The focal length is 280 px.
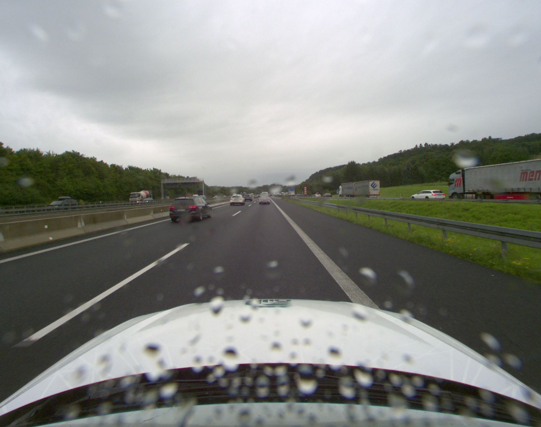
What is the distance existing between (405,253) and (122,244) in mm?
8329

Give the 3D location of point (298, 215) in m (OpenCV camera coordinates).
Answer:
(1.96, 0.11, 20.05)

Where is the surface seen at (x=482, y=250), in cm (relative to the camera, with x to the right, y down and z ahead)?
(491, 83, 669)

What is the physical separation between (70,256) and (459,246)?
9900 mm

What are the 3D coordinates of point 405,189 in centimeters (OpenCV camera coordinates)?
(3328, -605, 6962)

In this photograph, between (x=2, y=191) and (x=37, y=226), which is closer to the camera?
(x=37, y=226)

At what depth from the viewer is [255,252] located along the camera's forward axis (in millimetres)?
7432

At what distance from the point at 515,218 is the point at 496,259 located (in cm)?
619

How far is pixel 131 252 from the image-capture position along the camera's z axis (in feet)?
25.0

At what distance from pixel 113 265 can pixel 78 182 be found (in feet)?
235

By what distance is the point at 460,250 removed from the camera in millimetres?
7049

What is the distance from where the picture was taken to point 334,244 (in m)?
8.56

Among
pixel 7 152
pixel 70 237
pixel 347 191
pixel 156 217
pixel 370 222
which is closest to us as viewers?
pixel 70 237

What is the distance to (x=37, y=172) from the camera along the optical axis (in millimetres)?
56662

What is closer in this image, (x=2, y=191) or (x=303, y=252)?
(x=303, y=252)

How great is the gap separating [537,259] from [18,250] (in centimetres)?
1291

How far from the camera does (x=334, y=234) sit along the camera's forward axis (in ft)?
34.4

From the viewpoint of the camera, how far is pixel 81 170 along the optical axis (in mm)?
72017

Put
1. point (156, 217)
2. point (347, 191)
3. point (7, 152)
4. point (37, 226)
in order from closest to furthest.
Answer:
point (37, 226)
point (156, 217)
point (7, 152)
point (347, 191)

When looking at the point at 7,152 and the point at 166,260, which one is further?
the point at 7,152

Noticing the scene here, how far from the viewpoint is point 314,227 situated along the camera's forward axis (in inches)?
508

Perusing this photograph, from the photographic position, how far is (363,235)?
1028cm

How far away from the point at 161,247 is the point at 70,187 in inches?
2669
